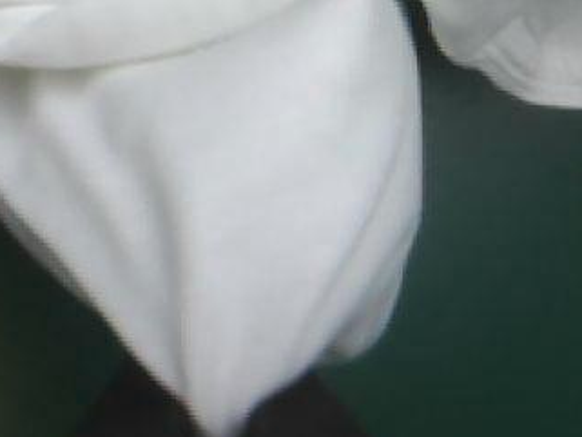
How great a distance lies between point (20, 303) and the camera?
0.810 ft

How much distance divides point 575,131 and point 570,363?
0.223 feet

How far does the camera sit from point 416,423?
0.273 meters

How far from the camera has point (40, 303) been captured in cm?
24.8

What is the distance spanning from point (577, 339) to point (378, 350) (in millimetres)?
58

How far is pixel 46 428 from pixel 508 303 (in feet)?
0.447

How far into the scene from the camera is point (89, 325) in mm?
251

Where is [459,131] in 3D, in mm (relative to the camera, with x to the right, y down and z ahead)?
(48, -25, 260)

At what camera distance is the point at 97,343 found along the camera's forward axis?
252 millimetres

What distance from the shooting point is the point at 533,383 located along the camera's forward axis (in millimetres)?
276

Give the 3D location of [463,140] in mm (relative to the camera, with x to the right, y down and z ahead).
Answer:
(49, -23, 260)

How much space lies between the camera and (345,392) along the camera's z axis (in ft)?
0.883

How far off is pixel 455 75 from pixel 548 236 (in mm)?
54

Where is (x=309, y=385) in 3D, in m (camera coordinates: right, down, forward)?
(0.002, 0.017, 0.095)

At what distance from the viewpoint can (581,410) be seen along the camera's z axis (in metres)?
0.280

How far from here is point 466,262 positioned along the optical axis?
0.266 metres
